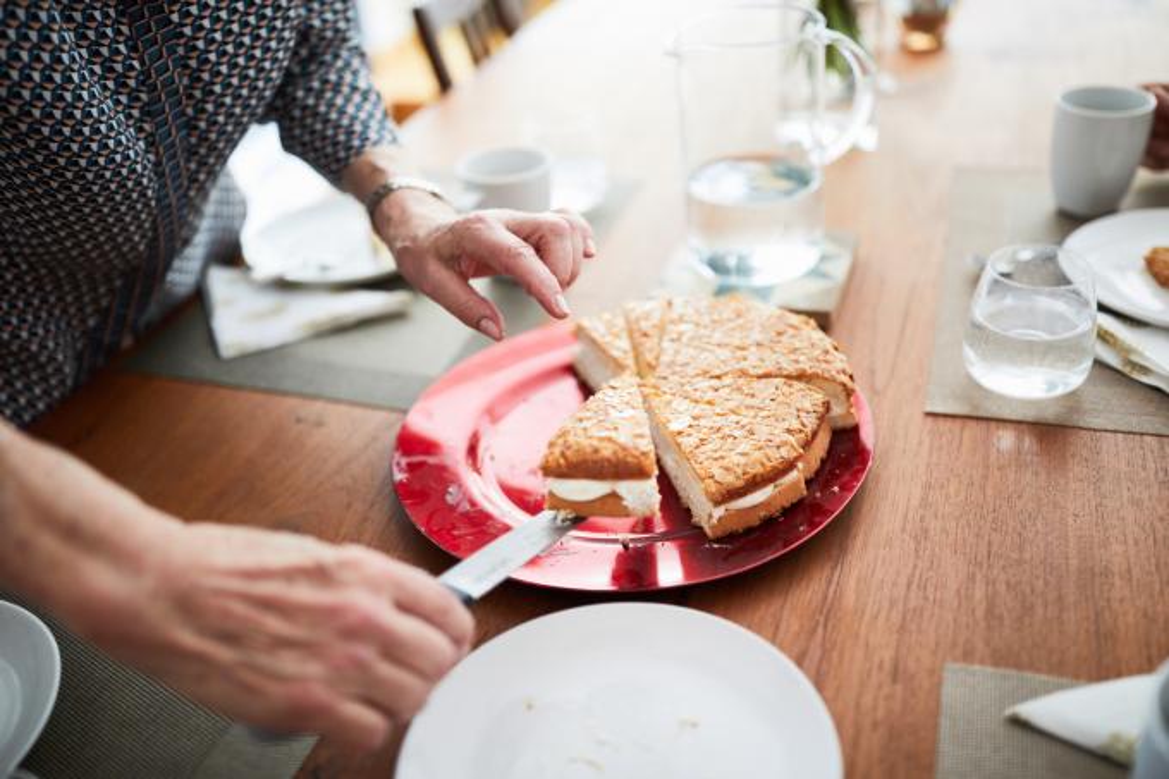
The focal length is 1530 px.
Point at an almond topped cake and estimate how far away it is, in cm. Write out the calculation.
Location: (700, 410)
Edge pixels: (549, 444), (851, 379)
Size in pixels = √((851 − 549)² + (444 − 379)²) = 309 px
Physical size ≈ 20.9 cm
Depth = focal length × physical size / size in pixels = 1530 × 20.9 / 309 = 103.5 cm
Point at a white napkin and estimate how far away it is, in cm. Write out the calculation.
Location: (284, 310)
Edge pixels: (208, 313), (408, 306)
Size in pixels = √((408 − 208)² + (313 − 306)²) = 200 px
Physical size ≈ 16.6 cm
Depth = focal length × physical size / size in pixels = 1530 × 16.6 / 200 = 127.0 cm
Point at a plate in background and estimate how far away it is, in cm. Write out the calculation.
Location: (318, 246)
Edge pixels: (241, 246), (389, 250)
Size in pixels = √((389 − 241)² + (250 − 246)²) = 148 px
Physical size ≈ 13.2 cm
Depth = focal length × physical size / size in pixels = 1530 × 13.2 / 148 = 136.5 cm
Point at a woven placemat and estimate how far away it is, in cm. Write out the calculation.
Location: (354, 349)
Edge pixels: (122, 365), (633, 195)
Size in pixels = √((633 − 122)² + (365 − 195)²) = 539 px
Physical size ≈ 43.4 cm
Depth = focal length × physical size / size in pixels = 1530 × 43.4 / 539 = 123.2 cm
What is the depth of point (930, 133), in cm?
147.0
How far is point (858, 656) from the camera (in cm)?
90.1
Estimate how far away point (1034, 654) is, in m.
0.89
